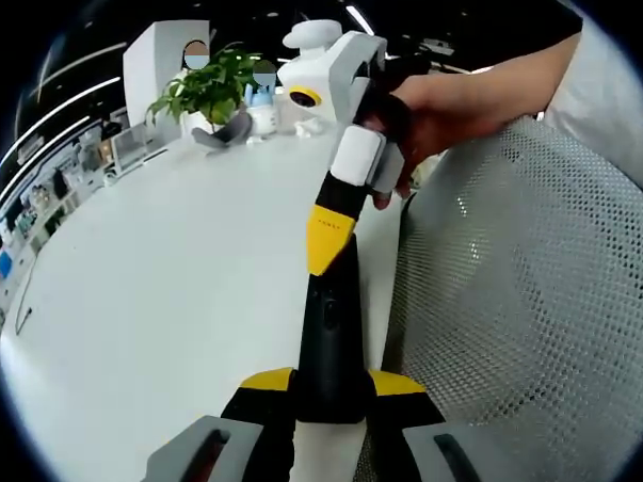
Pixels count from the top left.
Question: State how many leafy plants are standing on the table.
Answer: There is one leafy plant on the table.

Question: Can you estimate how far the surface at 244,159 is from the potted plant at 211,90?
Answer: 284mm

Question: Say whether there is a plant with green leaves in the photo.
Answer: Yes, there is.

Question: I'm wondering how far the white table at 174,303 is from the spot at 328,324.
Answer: 139mm

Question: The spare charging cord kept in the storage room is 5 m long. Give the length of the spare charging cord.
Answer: The spare charging cord is 5 m long.

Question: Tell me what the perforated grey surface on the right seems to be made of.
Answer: It seems to be made of metal mesh.

